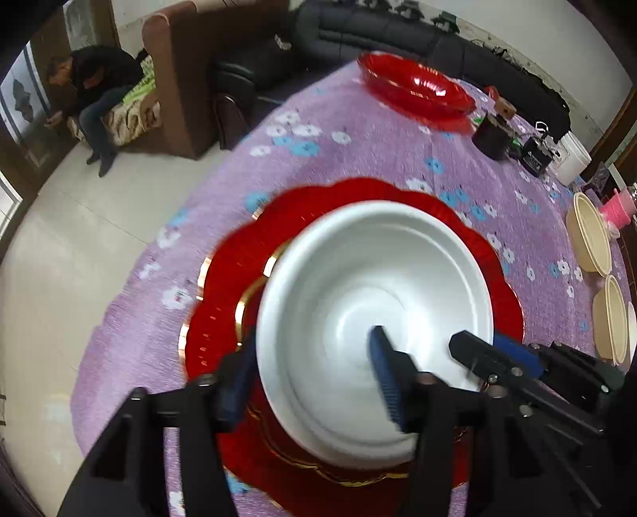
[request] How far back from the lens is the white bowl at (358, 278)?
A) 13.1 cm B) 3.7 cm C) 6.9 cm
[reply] A
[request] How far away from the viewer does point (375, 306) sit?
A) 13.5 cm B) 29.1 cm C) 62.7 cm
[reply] A
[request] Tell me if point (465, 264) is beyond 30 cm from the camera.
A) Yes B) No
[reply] B
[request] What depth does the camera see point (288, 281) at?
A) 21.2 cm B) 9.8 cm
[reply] B
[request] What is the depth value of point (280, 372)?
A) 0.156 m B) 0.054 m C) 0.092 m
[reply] C
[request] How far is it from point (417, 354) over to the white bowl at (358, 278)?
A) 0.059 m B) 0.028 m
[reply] A
